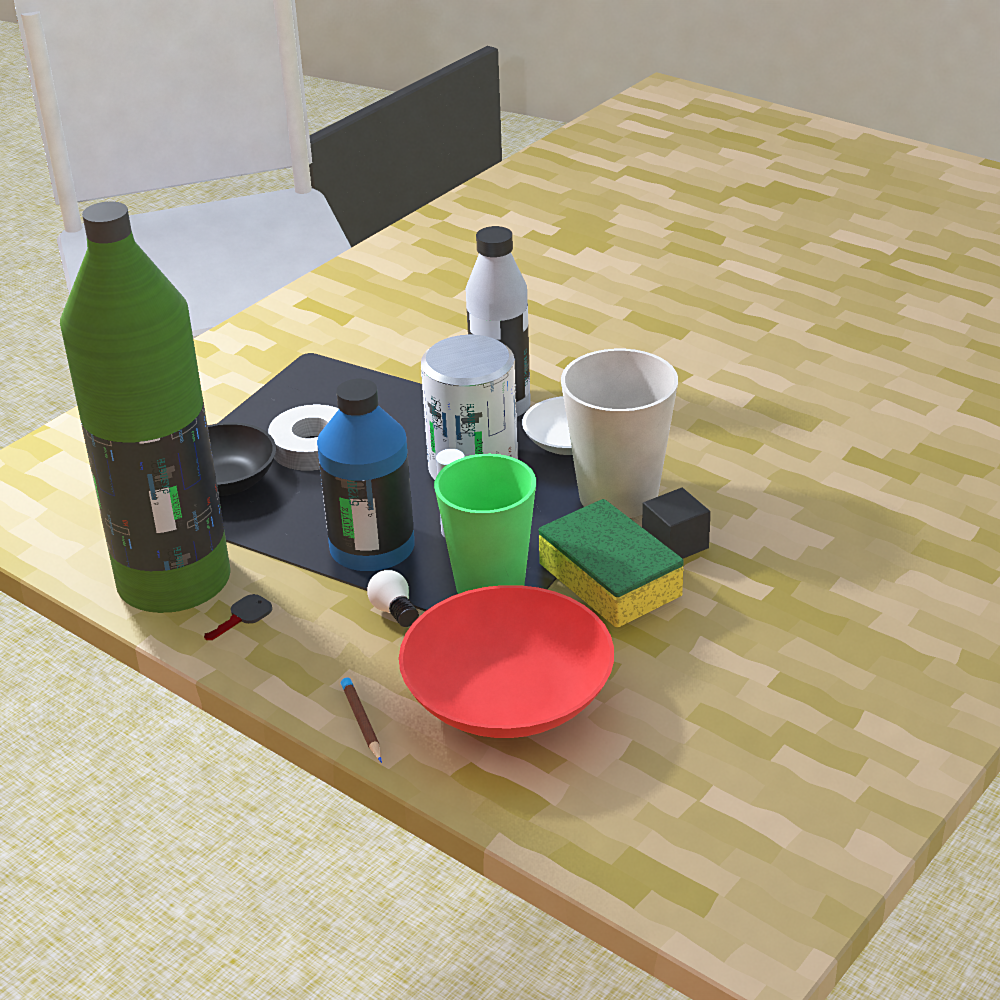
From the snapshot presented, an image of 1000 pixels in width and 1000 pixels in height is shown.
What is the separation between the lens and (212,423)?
1503mm

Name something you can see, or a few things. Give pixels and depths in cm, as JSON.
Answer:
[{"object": "bulb", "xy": [392, 596], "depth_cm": 126.1}, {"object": "bowl", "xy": [506, 660], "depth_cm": 123.3}]

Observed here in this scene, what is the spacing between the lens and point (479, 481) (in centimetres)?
128.6

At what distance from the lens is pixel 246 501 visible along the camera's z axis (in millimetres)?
1404

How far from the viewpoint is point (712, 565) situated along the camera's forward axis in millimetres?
1319

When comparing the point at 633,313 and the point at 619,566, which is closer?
the point at 619,566

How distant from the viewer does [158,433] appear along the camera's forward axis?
120.6cm

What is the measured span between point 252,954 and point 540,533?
108.0 cm

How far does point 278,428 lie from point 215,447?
0.055 metres

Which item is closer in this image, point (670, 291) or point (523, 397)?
point (523, 397)

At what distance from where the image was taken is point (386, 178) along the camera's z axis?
3634mm

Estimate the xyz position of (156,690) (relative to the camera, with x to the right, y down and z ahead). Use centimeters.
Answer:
(-51.2, 28.4, 257.4)

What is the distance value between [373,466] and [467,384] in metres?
0.116

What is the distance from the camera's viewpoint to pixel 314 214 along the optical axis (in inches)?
110.40

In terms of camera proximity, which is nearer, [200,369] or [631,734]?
[631,734]

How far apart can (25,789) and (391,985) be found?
636mm

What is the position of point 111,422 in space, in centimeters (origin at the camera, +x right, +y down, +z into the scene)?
(-26.9, -5.4, 119.7)

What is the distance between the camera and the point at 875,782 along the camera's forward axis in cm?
113.0
